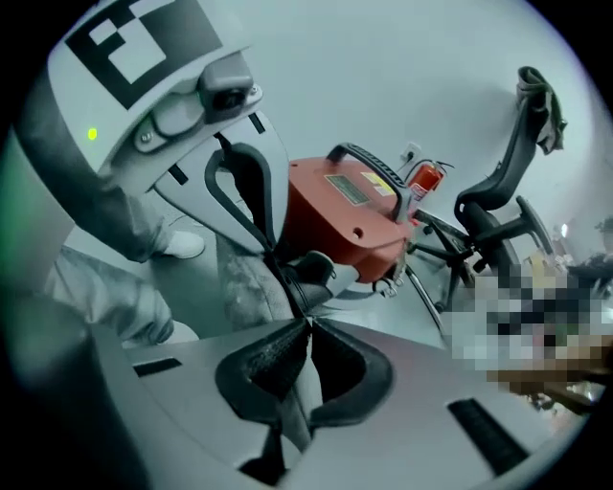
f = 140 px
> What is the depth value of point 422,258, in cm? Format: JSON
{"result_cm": 80.8}
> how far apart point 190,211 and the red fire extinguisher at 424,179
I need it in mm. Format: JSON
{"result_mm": 965}
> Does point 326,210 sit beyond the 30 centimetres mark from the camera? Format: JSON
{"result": false}
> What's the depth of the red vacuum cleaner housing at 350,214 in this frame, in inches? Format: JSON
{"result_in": 6.0}
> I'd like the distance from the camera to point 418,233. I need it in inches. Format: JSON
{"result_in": 36.6}
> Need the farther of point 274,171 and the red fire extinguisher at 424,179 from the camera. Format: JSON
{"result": "red fire extinguisher at 424,179"}
